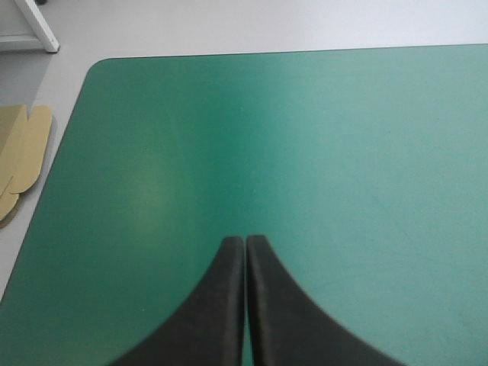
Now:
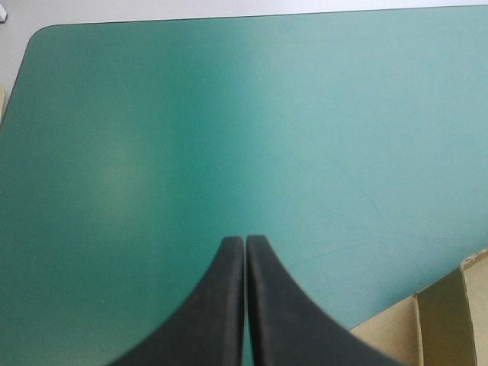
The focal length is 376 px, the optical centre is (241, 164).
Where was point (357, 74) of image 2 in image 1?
[387, 106]
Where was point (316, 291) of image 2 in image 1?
[346, 312]
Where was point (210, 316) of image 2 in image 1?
on the gripper
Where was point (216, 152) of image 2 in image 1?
[250, 175]
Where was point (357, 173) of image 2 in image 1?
[387, 199]
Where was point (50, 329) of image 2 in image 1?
[94, 333]
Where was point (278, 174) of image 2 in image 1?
[309, 198]
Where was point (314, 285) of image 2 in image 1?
[344, 306]
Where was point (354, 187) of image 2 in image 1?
[384, 213]
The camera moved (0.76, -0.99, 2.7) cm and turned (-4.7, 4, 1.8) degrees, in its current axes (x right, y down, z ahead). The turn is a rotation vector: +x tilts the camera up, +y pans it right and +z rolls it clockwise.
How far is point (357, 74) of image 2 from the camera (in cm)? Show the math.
In image 1: (387, 106)
Lens distortion: small
Without the rotation = (387, 106) rotated by (4.7, -4, -1.8) degrees = (357, 72)
Parallax in y = 72 − 74 = -2 px, too small to triangulate
Estimated depth ≈ 46.4 cm
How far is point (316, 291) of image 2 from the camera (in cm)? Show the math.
In image 1: (346, 312)
Lens distortion: small
Without the rotation = (346, 312) rotated by (4.7, -4, -1.8) degrees = (320, 272)
Parallax in y = 272 − 291 = -19 px
Pixels from centre = 272 − 164 = 108 px
Depth = (focal length × move down − pixels from centre × move ahead) ÷ parallax = (376 × (-0.99) − 108 × 2.7) ÷ (-19) = (-372.24 − 291.6) ÷ (-19) = -663.84 ÷ (-19) = 34.9 cm
